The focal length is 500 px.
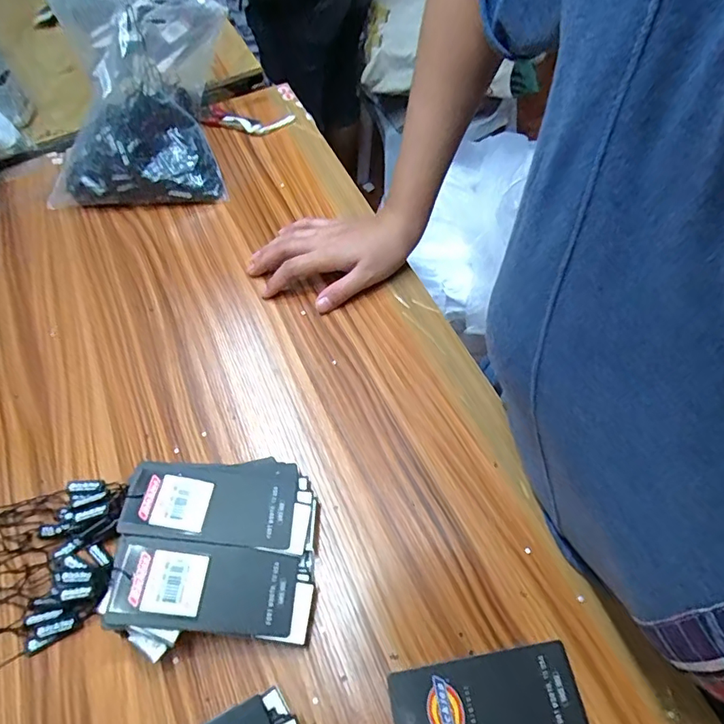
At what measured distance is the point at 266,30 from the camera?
1.025 m

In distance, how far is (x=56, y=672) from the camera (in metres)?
0.322

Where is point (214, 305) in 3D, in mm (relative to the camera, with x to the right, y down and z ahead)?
(-137, -53, 466)

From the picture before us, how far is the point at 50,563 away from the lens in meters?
0.350

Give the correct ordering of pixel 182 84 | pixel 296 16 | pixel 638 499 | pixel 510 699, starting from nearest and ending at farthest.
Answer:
pixel 638 499 < pixel 510 699 < pixel 182 84 < pixel 296 16

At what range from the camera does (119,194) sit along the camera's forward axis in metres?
0.529

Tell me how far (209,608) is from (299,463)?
117 mm

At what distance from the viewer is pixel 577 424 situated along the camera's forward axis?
0.237m

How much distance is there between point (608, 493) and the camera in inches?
8.90

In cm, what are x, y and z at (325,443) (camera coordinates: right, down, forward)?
(-2.9, 6.4, 39.4)

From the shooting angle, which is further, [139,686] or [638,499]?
[139,686]

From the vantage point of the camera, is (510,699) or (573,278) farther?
(510,699)

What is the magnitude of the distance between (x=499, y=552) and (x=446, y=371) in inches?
5.71

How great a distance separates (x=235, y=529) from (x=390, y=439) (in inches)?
5.13

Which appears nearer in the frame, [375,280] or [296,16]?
[375,280]

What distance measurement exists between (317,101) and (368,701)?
134.8cm

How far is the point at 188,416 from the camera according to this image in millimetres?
411

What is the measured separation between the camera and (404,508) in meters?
0.364

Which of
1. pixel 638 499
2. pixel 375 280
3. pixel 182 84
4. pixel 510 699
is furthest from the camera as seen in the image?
pixel 182 84

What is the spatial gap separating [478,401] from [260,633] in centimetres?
22.6

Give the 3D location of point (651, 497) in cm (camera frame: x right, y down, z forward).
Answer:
(11.8, 5.5, 20.5)

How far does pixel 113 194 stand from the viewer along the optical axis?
0.529 m

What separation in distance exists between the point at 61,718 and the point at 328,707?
167 mm
